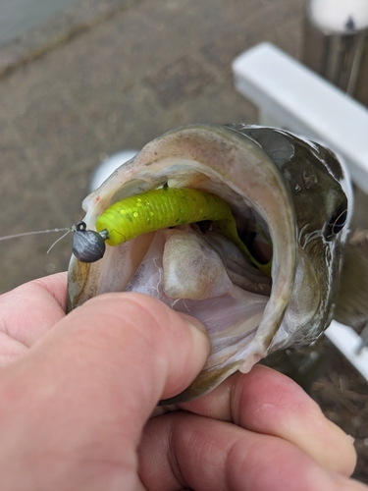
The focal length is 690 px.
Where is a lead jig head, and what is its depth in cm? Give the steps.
Position in the image: (88, 243)
Edges: (78, 222), (97, 260)
Size in pixels = sqrt((97 - 78)**2 + (260 - 222)**2) = 42 px
Actual size ~ 1.2 cm
Distance from the camera = focal length * actual size / size in pixels = 690 * 1.2 / 42 = 19.7 cm
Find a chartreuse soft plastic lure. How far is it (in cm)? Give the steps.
Position in the image: (170, 216)
Edges: (79, 228), (235, 222)
Size in pixels = sqrt((235 - 79)**2 + (228 - 222)**2) = 156 px
Actual size ~ 4.6 cm
Distance from the camera = focal length * actual size / size in pixels = 690 * 4.6 / 156 = 20.3 cm
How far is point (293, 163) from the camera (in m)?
0.23
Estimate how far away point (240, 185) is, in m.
0.19
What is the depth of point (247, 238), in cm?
26.3
